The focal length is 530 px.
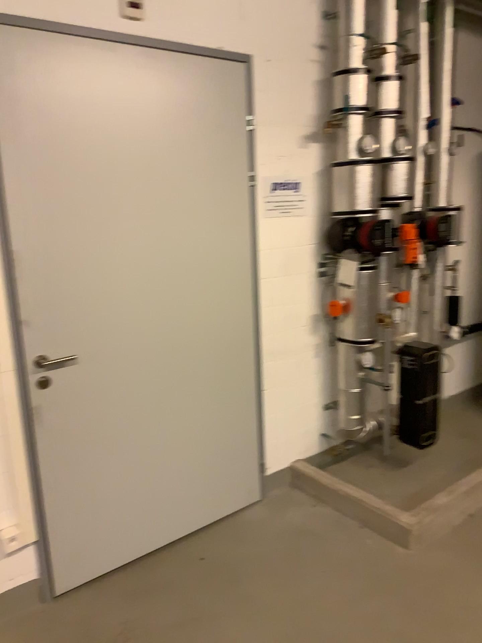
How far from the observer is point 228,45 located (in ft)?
7.95

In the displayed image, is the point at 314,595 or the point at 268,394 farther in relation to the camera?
the point at 268,394

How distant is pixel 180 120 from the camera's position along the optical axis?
2.31 metres

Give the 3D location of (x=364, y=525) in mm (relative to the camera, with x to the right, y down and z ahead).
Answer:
(609, 1032, 2625)

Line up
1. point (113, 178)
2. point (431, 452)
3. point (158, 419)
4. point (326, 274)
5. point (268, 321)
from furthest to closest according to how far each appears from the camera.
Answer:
point (431, 452)
point (326, 274)
point (268, 321)
point (158, 419)
point (113, 178)

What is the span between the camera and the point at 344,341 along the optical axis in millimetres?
2916

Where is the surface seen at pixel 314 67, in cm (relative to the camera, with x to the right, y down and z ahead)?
(38, -127, 276)

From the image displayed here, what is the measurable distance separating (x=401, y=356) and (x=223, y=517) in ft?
4.31

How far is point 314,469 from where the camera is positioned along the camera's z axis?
2.95m

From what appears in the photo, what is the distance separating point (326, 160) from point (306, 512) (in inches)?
73.5

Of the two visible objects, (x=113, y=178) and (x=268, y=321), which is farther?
(x=268, y=321)

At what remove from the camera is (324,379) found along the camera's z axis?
124 inches

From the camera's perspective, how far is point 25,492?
82.6 inches

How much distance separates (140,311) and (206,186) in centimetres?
65

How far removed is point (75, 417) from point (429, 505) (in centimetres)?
170

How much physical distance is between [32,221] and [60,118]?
0.40 m

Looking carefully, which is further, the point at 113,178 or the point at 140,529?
the point at 140,529

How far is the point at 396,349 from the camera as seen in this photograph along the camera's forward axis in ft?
10.1

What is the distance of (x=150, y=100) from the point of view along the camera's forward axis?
2.21 m

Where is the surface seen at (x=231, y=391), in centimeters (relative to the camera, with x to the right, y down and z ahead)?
(-5, 39, 269)

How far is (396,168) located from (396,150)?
0.72 ft

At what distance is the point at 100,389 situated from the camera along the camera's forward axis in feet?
7.34

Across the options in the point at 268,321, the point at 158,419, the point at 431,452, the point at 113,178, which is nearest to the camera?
the point at 113,178
